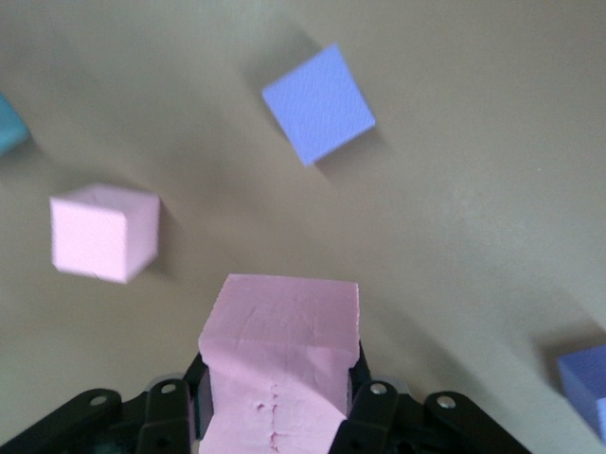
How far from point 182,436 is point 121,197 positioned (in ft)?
0.94

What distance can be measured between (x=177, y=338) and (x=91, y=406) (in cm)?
31.2

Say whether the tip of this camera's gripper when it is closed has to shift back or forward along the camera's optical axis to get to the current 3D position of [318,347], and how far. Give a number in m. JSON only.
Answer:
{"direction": "back", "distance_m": 0.035}

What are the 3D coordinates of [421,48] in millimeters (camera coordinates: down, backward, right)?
(-149, -297, 94)

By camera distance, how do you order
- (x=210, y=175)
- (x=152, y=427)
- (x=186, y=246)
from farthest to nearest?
(x=186, y=246) > (x=210, y=175) > (x=152, y=427)

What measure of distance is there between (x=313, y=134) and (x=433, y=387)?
30.8 cm

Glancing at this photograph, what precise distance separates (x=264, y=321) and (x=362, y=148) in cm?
22.2

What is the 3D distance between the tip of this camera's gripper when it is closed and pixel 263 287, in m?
0.04

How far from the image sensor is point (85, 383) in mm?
426

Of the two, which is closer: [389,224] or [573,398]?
[389,224]

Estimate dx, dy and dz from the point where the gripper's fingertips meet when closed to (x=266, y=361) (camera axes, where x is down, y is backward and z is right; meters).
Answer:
(-0.015, 0.033, -0.004)

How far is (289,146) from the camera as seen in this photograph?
1.072 feet

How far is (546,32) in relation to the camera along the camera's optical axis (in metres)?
0.29

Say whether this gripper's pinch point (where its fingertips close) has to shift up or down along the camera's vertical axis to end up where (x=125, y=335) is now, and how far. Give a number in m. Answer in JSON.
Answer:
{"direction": "down", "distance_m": 0.053}

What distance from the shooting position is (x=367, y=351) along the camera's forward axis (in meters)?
0.39

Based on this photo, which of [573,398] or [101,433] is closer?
[101,433]

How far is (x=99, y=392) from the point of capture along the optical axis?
109mm

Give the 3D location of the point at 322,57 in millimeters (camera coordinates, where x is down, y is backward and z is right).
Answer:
(-118, -248, 11)

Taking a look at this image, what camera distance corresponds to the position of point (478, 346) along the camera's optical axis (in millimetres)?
381

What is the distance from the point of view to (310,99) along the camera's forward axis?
0.26 meters

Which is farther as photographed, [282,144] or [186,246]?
[186,246]

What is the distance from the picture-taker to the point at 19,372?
16.75 inches

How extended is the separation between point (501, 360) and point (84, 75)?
1.605 ft

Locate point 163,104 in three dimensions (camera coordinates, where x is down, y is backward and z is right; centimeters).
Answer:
(-11.1, -32.1, -12.6)

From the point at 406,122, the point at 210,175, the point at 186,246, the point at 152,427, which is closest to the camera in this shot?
the point at 152,427

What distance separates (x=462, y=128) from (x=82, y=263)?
1.121 feet

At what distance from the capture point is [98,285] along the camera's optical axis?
38.3 cm
